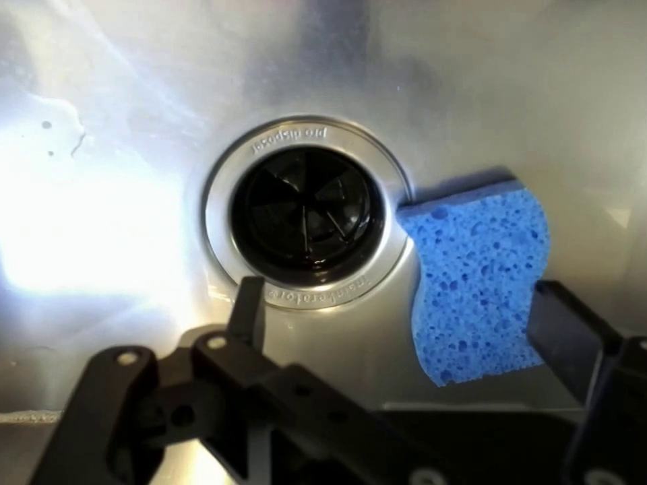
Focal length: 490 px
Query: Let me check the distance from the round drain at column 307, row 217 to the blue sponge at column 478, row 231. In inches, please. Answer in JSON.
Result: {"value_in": 4}
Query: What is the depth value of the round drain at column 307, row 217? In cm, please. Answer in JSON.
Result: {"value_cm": 31}
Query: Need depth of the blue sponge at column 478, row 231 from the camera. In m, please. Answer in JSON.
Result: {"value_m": 0.27}
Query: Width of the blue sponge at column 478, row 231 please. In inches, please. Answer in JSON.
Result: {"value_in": 3}
